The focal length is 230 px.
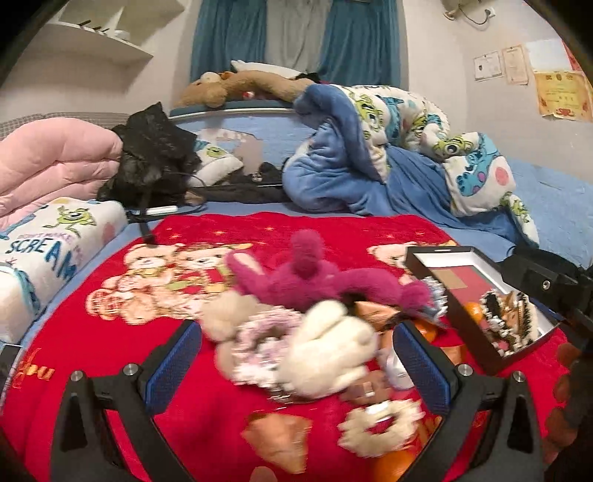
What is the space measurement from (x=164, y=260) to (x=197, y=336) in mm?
380

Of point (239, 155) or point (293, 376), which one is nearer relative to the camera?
point (293, 376)

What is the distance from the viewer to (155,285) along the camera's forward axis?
32.8 cm

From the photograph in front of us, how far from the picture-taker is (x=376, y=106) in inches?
28.87

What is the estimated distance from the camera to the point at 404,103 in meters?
0.828

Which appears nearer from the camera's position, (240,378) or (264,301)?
(240,378)

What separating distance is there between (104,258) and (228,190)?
2.078ft

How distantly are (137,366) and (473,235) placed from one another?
951mm

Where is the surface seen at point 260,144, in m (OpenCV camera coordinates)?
(-0.209, -0.621, 1.173)

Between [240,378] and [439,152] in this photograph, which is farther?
[439,152]

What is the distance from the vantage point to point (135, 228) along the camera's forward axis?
1.925ft

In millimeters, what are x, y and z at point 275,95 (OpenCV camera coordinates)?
(-116, -864, 1015)

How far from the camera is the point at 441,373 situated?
61 mm

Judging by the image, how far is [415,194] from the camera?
31.38 inches

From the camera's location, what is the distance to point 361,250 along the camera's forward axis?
514 mm

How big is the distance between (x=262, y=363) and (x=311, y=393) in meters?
0.051

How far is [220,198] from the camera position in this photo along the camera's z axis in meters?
0.925

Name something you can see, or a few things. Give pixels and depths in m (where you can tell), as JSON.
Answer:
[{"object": "pink scrunchie", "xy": [259, 341], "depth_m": 0.210}, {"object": "white plush toy", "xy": [330, 352], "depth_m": 0.187}, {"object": "red blanket", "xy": [111, 334], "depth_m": 0.210}, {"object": "magenta plush", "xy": [319, 278], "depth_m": 0.251}, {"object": "pink quilt", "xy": [48, 159]}, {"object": "black bag", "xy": [152, 148], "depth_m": 0.750}]
